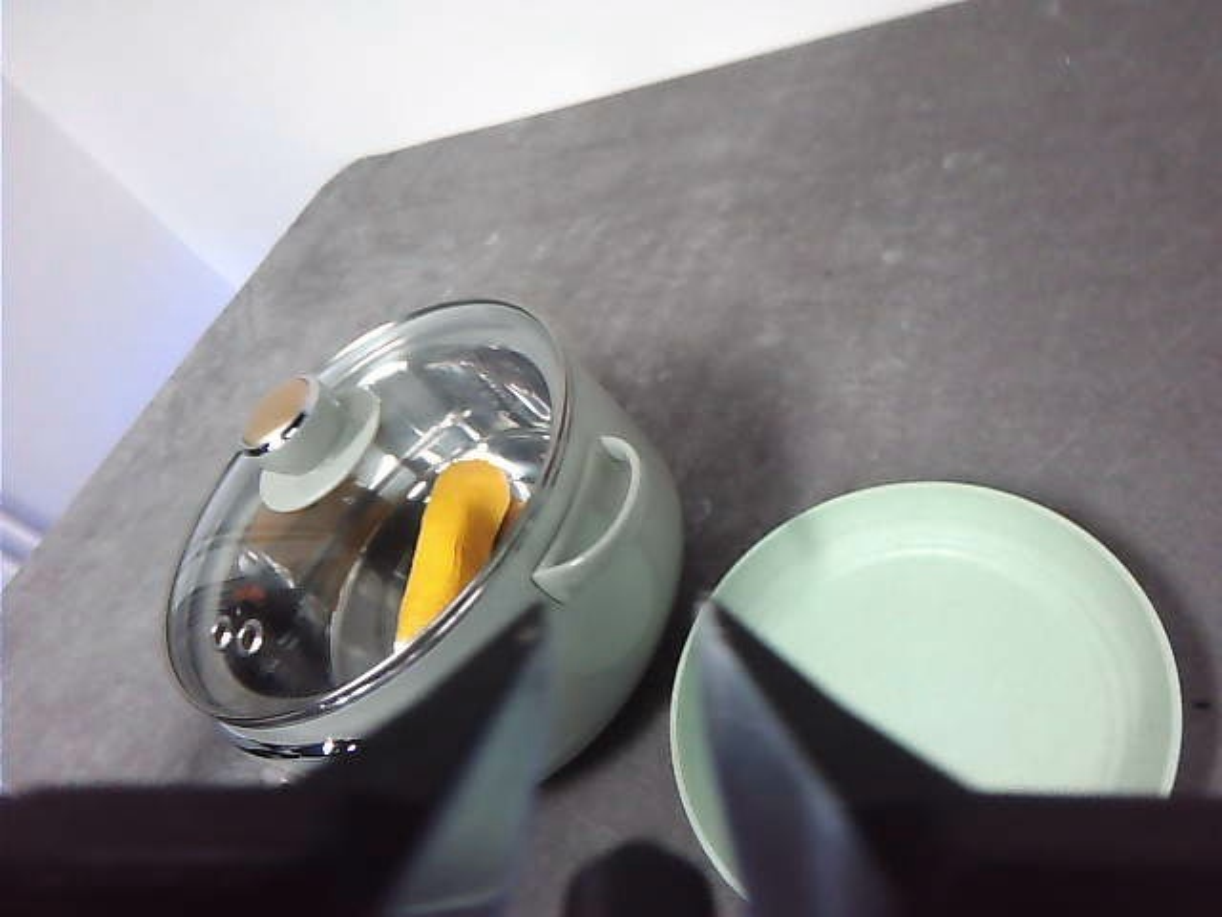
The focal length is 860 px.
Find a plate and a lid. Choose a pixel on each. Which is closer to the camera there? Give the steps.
Plate: at (957, 612), depth ≈ 37.5 cm
Lid: at (294, 564), depth ≈ 49.7 cm
Comparison: 37.5 < 49.7
Closer to the camera: plate
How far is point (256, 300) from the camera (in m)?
1.043
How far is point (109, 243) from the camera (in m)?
1.291
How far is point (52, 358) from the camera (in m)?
1.250
